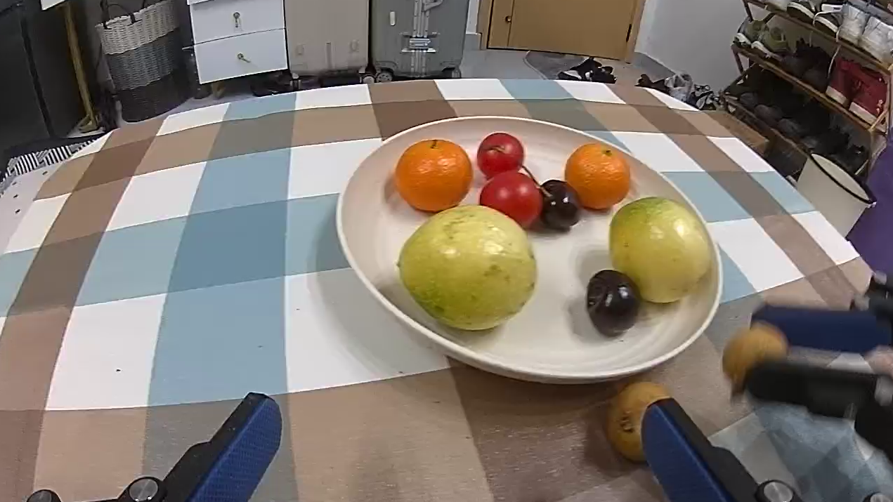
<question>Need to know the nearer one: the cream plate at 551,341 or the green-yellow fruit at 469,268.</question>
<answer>the green-yellow fruit</answer>
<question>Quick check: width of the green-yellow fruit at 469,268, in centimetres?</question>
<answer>approx. 6 centimetres</answer>
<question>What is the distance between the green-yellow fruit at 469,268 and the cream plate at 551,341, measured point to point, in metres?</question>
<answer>approx. 0.07 metres</answer>
